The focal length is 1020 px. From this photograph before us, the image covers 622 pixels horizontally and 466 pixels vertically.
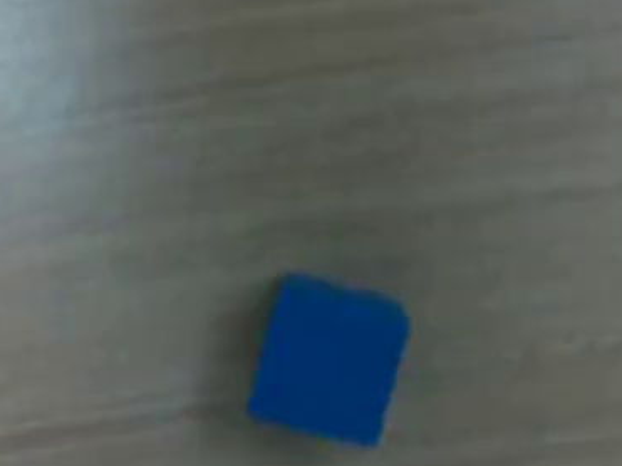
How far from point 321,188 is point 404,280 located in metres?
0.026

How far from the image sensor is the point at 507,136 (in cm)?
20.9

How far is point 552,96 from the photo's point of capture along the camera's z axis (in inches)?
8.18

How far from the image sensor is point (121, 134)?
0.211m

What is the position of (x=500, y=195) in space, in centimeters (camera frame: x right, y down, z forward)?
(3.8, -0.8, 21.0)

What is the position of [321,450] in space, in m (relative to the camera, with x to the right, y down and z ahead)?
(0.002, 0.046, 0.216)

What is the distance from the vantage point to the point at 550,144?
0.209 meters

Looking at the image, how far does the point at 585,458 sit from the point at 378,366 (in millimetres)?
57

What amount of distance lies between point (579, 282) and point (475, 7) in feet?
0.194

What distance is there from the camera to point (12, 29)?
20.9 cm

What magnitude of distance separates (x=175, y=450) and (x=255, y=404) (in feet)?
0.123

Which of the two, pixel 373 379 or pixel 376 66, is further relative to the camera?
pixel 376 66

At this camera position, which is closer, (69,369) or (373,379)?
(373,379)

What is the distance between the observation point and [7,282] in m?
0.215

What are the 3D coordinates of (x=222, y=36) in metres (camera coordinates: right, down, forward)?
(-0.018, -0.040, 0.208)

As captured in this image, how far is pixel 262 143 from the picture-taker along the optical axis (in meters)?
0.210

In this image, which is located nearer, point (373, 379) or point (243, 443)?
point (373, 379)

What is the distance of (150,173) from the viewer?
0.211m

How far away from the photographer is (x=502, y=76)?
208mm

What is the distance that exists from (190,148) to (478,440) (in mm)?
85

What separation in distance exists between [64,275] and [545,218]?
0.329 ft
